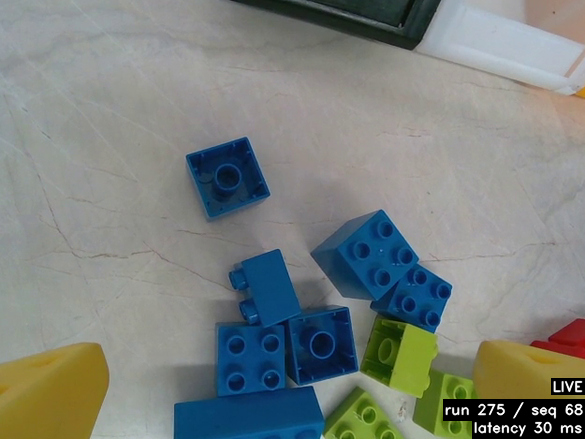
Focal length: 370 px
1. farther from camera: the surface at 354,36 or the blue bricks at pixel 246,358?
the surface at 354,36
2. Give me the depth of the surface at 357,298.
about 0.189 meters
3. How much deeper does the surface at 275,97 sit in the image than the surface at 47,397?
about 0.144 meters
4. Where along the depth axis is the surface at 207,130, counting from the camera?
about 0.200 meters
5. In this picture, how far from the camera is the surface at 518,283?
about 0.243 meters
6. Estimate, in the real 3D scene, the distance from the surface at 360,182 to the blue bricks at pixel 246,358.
about 0.118 meters
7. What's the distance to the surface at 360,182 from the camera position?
about 0.221 meters
